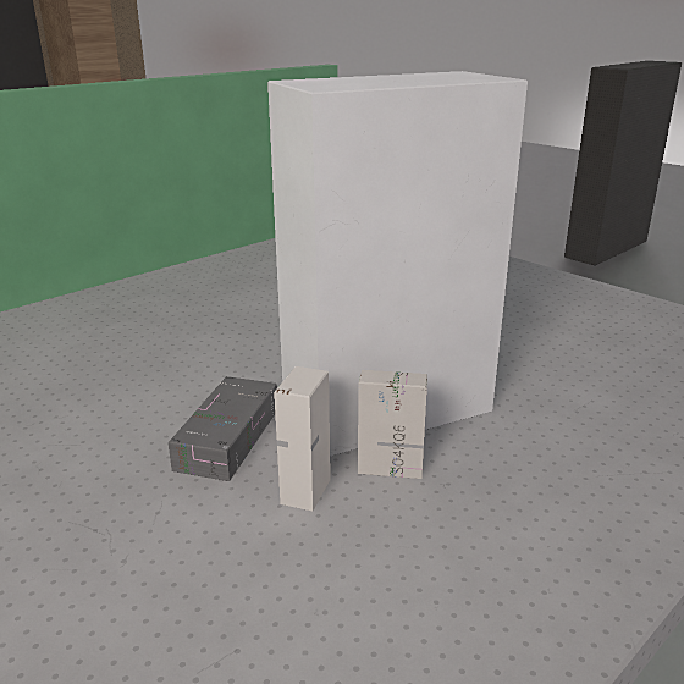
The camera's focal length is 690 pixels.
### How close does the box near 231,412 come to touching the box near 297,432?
4.0cm.

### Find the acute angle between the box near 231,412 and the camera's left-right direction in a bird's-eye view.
75°.

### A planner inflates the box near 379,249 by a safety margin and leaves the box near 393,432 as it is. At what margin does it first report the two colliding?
1.1cm.

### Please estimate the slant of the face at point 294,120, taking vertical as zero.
0°.

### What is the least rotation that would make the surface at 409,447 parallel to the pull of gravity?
0°.

